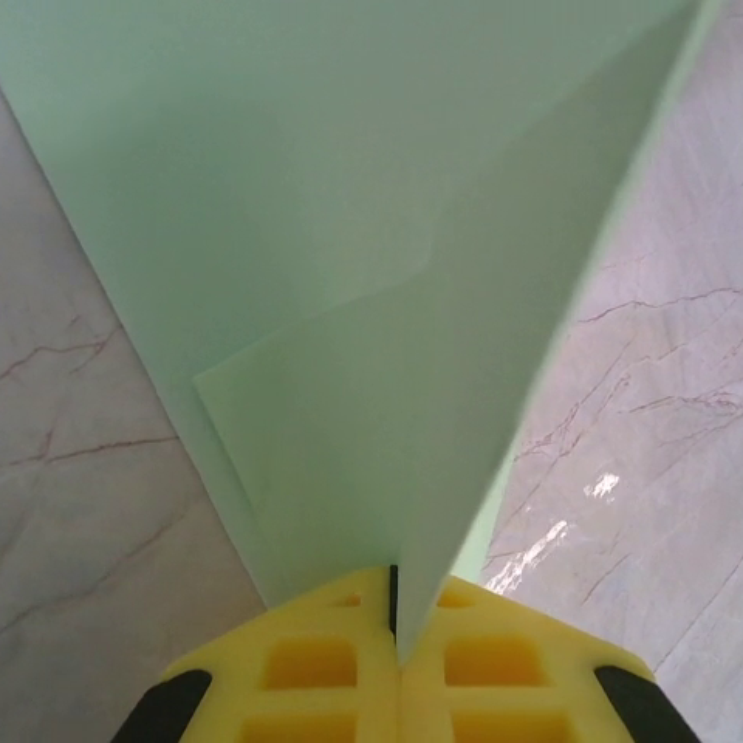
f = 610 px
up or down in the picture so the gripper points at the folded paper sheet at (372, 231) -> up
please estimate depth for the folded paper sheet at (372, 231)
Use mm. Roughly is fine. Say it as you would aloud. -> ninety-five millimetres
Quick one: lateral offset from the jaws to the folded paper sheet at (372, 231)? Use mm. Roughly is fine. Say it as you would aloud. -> left by four millimetres
